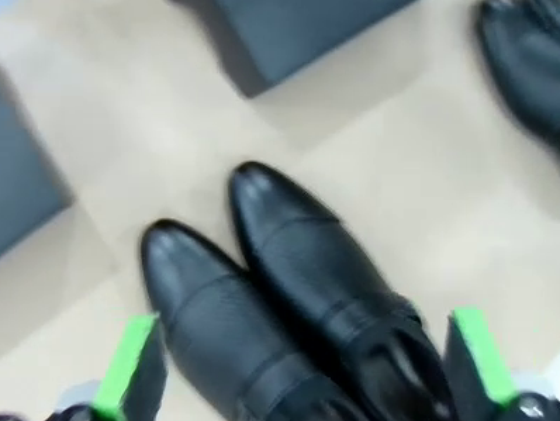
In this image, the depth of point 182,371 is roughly 36.3 cm.
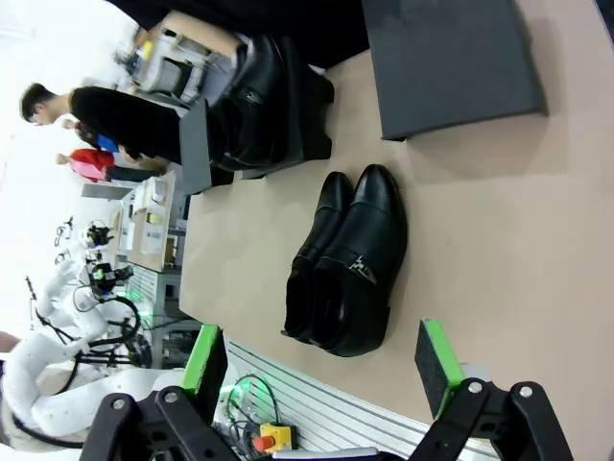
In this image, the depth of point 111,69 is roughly 467.5 cm.
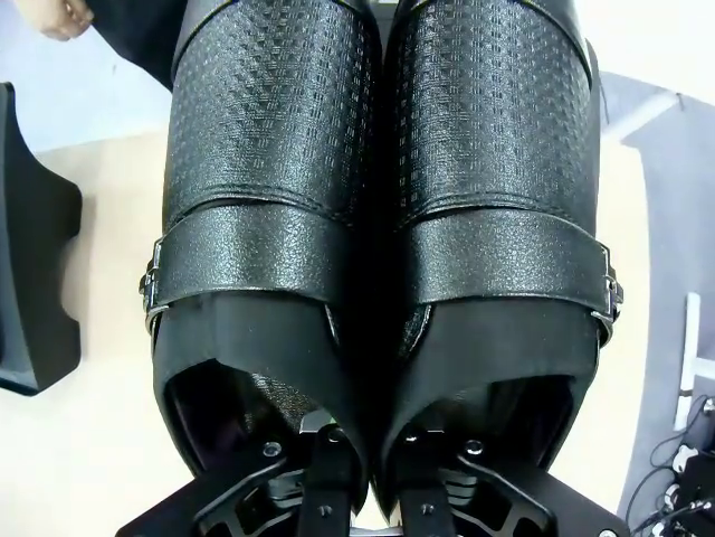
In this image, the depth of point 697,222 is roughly 105.0 cm.
